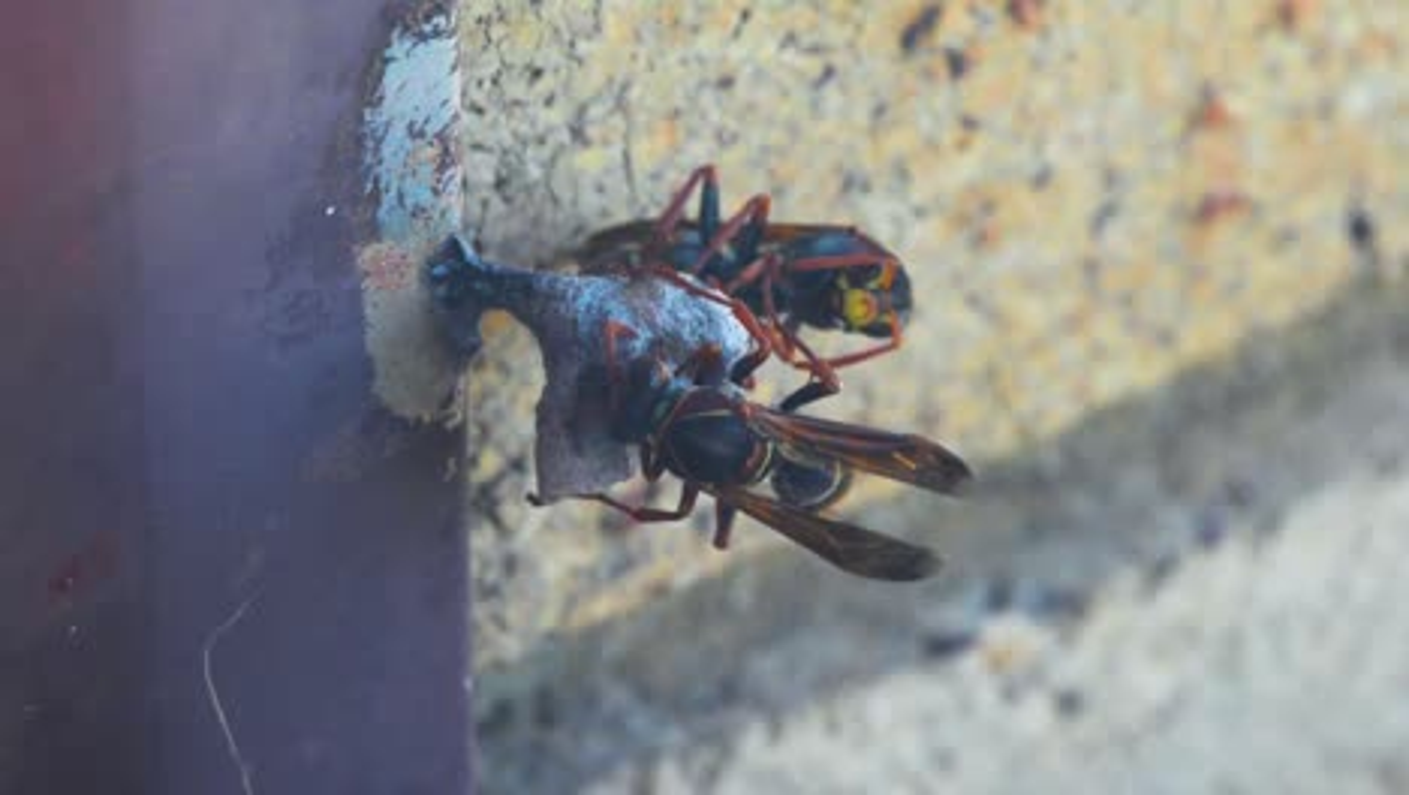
**Question:** how far the wasp @ (763, 450) from the gray nest cell @ (576, 347)
**Answer:** I get 0.5in.

**Question:** Confirm or deny: the gray nest cell @ (576, 347) is wider than 0.98in.
**Answer:** Nope

**Question:** Quick question, how long is the wasp @ (763, 450)?
**Answer:** I make the wasp @ (763, 450) about 0.8in.

**Question:** Quick one: depth of the wasp @ (763, 450)?
**Answer:** About 7.4in from the camera.

